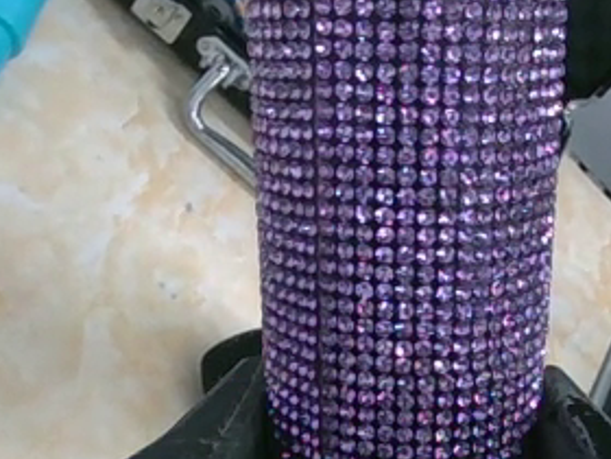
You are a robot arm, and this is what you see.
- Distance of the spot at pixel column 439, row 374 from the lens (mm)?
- Roughly 106 millimeters from the viewpoint.
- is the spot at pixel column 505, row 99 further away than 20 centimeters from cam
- No.
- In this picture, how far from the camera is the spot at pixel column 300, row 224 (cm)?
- 10.7 centimeters or so.
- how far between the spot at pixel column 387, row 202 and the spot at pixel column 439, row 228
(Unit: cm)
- I'd say 0.6 centimeters.
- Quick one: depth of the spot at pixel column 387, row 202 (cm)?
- I'd say 10.1 centimeters.
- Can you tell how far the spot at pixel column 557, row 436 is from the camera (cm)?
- Estimated at 10.8 centimeters.
